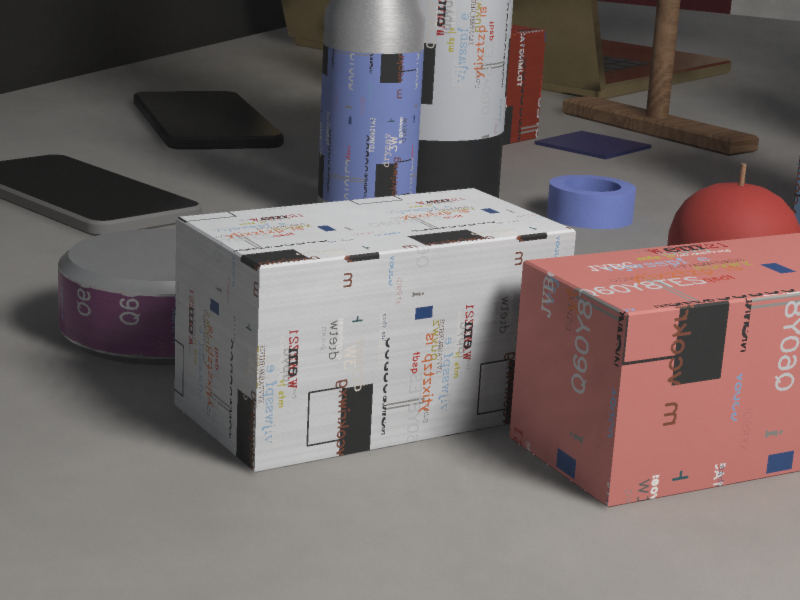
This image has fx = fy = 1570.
**Question:** How far does the camera sit from pixel [606, 32]?
**Answer:** Measured from the camera, pixel [606, 32] is 162.0 centimetres away.

**Question:** Tell me which of the tile at [593, 144] and pixel [441, 142] is more distant from the lens.
**Answer:** As for the tile at [593, 144] and pixel [441, 142], the farther away is the tile at [593, 144].

**Question:** I'm wondering how far the phone at [206, 120] is from the tile at [593, 144].
**Answer:** The vector from the tile at [593, 144] to the phone at [206, 120] has a length of 26.1 centimetres.

**Question:** Pixel [574, 295] vs the phone at [206, 120], which is nearer the lens?
**Answer:** Of pixel [574, 295] and the phone at [206, 120], the lower depth value goes to pixel [574, 295].

